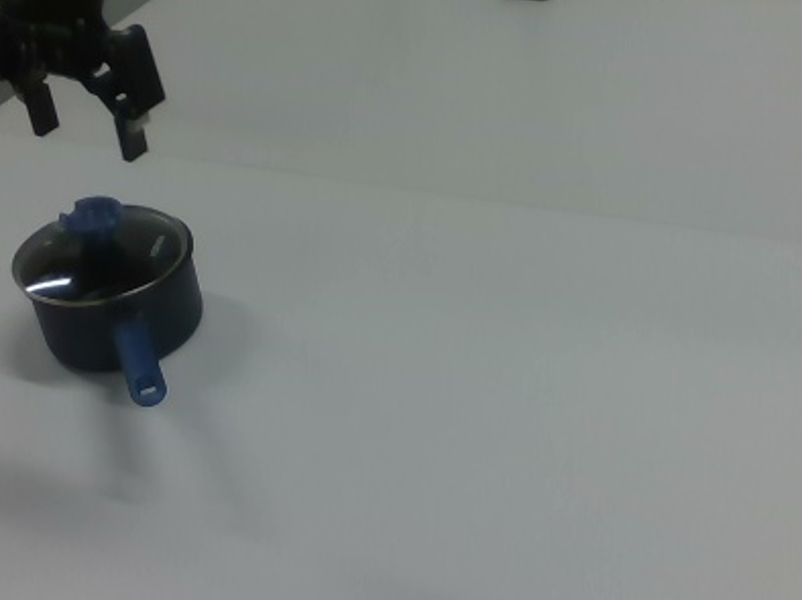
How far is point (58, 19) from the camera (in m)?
0.85
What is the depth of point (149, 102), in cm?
88.1
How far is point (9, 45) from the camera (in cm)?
93.3
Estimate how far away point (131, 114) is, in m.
0.89
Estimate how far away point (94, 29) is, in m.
0.87
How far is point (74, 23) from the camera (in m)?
0.86
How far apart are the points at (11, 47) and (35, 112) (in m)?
0.05
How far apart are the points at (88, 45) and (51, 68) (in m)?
0.05
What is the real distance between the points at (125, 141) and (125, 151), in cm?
0.8
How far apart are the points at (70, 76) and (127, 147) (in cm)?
6.5
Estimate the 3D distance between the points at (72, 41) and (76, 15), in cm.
2.7
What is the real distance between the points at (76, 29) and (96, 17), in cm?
1.7
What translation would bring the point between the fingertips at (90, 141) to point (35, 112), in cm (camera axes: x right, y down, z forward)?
-4.3, -2.2, 0.4
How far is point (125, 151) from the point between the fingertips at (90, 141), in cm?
5.0
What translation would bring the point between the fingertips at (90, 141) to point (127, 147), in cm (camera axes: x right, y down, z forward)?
3.5, 0.8, -3.7
